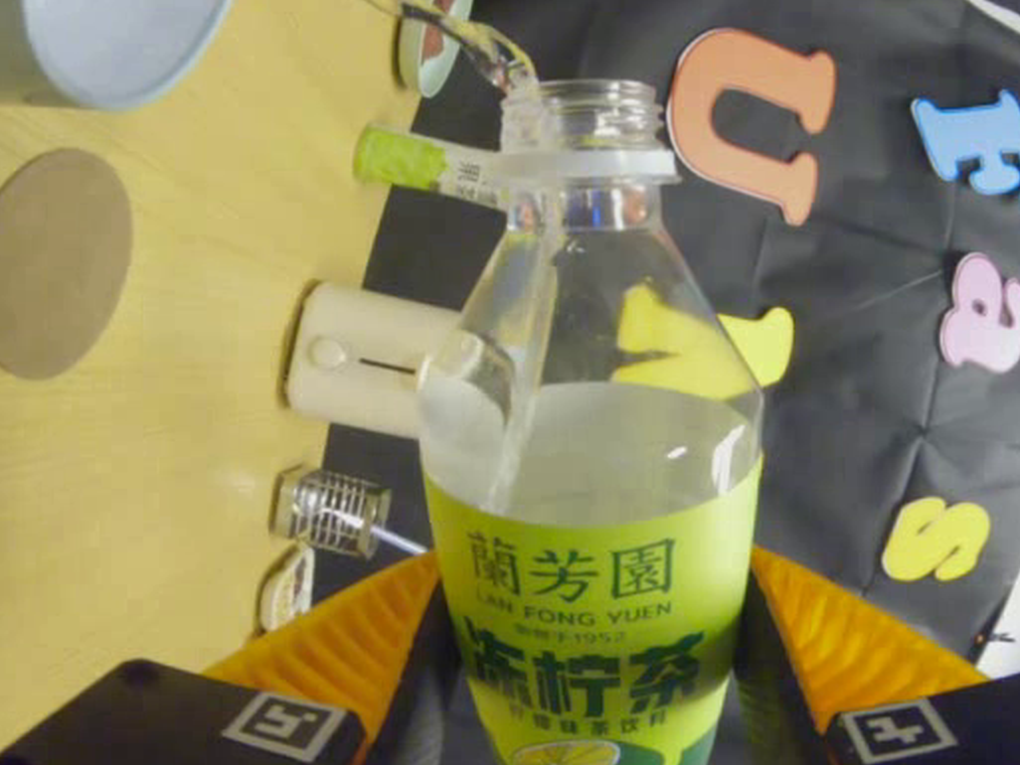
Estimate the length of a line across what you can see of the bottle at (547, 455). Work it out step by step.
Real span ≈ 5.6 cm
Opposite edges: (422, 455), (758, 455)
Span in pixels = 758 − 422 = 336 px
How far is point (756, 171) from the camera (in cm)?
94.2
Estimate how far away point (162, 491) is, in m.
0.310
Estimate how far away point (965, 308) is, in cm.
102.1
